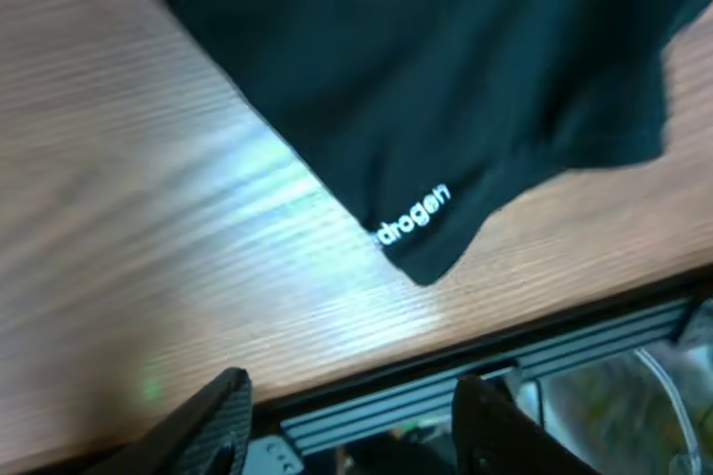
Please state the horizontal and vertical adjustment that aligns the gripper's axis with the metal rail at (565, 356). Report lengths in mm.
You'd move 157 mm to the right and 146 mm down.
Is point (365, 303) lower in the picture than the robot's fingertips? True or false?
False.
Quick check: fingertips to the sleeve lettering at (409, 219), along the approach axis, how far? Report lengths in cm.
Approximately 11.7 cm.
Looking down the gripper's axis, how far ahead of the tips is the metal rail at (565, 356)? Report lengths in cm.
Approximately 17.5 cm.
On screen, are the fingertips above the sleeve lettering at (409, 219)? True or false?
False.
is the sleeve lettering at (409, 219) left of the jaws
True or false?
False.
